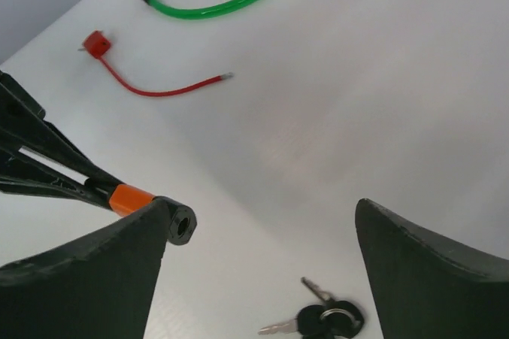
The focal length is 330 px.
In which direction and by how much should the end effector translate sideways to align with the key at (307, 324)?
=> 3.3 cm to the right
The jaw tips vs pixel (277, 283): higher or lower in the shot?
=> Higher
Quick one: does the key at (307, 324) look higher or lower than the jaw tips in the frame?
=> Lower
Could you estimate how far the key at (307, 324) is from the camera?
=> Roughly 22.9 cm
